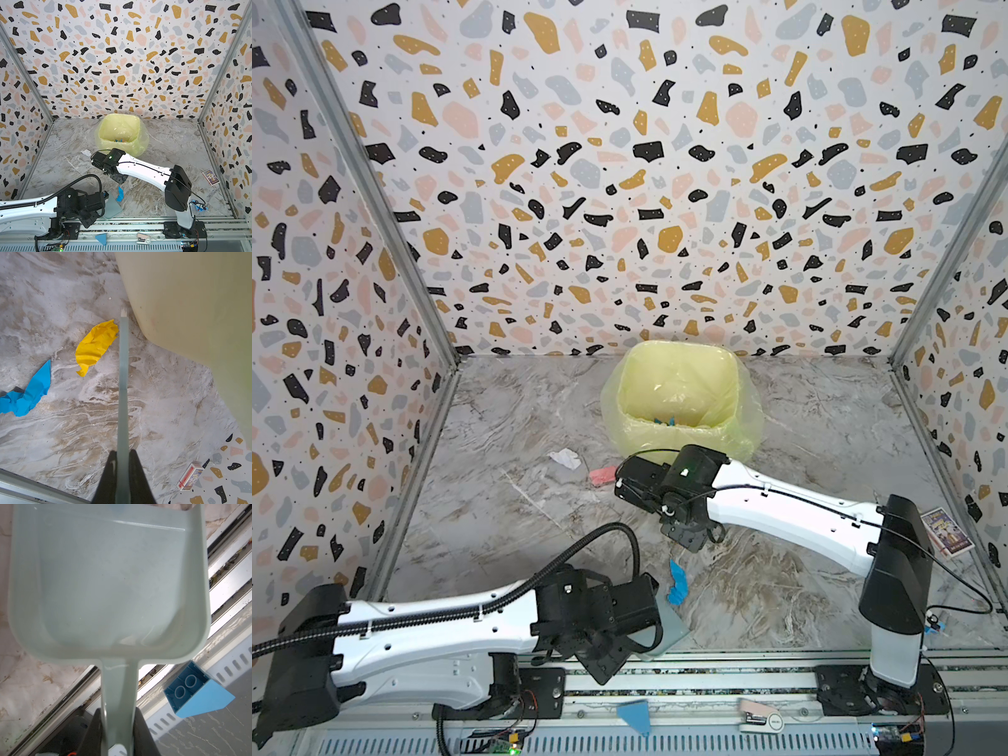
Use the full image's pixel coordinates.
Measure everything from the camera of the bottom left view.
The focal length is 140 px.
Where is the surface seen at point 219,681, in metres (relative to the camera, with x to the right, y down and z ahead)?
(0.115, 0.060, 0.180)

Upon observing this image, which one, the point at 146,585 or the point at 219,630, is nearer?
the point at 146,585

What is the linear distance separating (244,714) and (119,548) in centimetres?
25.1

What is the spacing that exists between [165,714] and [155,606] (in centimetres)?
14.2

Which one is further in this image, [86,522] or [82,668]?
[82,668]

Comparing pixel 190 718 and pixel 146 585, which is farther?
pixel 190 718

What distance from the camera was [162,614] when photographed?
0.115 m

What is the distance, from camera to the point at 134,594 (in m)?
0.111

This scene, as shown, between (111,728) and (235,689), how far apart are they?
18.4cm

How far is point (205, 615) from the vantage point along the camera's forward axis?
97 millimetres

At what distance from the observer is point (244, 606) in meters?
0.158

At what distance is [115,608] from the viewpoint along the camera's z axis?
0.355 feet

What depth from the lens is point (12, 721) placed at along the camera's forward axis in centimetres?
16.6

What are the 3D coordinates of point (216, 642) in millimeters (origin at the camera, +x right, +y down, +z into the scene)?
(100, 14, 164)

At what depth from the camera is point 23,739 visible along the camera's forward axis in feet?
0.579

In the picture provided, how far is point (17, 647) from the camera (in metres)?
0.140

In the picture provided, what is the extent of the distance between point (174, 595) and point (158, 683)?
102 mm
